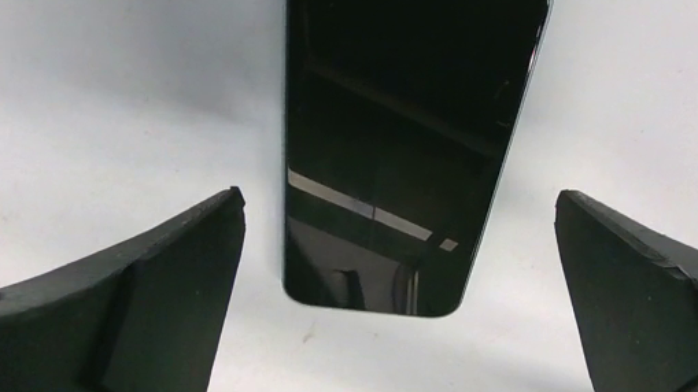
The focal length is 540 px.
Suppose you drive the end effector forward by 0.01 metres. Would you still come up short of the teal-edged phone?
[A] Yes
[B] No
A
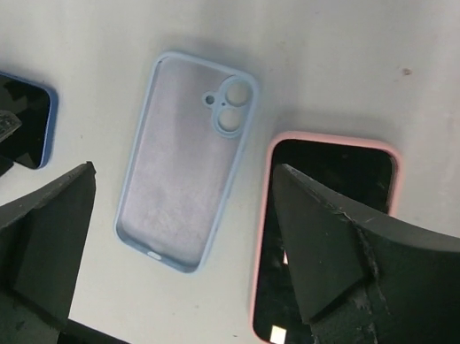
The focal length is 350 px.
Suppose you drive the end effector forward by 0.04 metres. Would you still come up short of the light blue phone case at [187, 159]?
[A] No
[B] Yes
B
